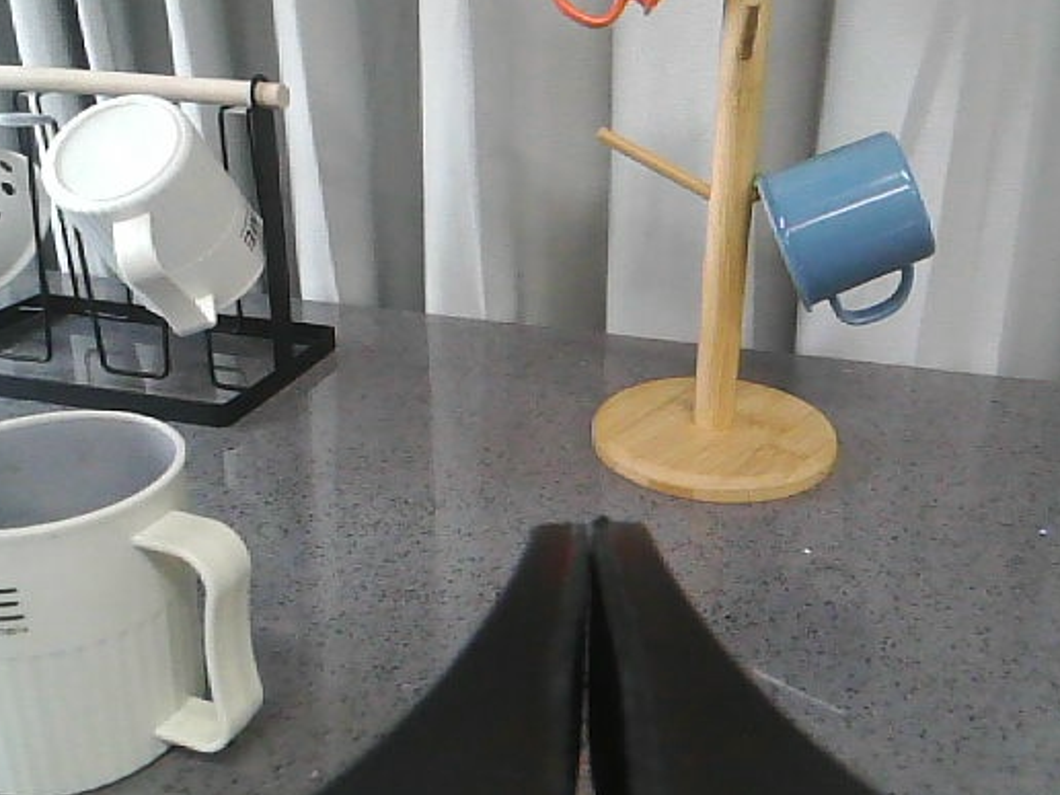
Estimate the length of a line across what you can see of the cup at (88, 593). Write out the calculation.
Physical size ≈ 12.1 cm
Endpoints: (73, 411), (105, 781)
Apparent size = √((105 − 73)² + (781 − 411)²) = 371 px
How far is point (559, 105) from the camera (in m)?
0.71
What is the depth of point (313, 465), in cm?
52.4
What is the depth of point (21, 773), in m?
0.31
